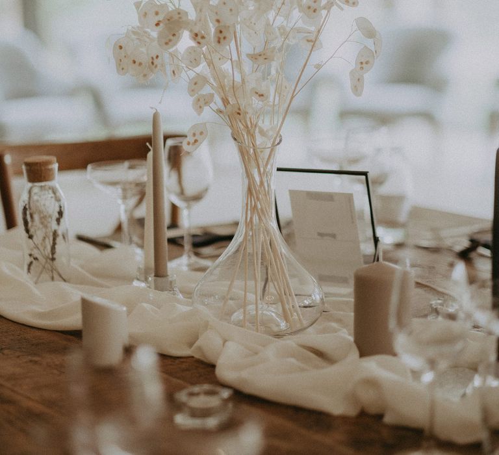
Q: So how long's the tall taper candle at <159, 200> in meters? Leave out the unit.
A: 0.22
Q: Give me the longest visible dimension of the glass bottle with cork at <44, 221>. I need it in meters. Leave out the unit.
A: 0.18
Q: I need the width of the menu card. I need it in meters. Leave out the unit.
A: 0.09
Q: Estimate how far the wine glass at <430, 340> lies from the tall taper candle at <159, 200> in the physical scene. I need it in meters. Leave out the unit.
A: 0.51
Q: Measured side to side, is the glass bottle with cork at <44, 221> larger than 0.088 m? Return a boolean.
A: False
